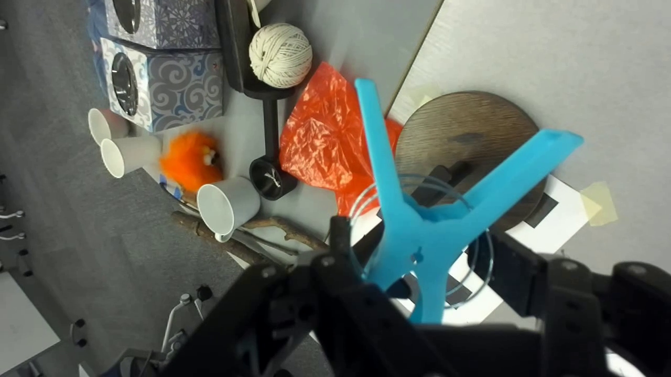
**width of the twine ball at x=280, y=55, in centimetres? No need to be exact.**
8 centimetres.

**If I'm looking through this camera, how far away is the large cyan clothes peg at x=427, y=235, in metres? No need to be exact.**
0.15 metres.

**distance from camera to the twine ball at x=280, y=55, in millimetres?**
479 millimetres.

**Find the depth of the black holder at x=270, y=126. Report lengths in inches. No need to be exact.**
22 inches.

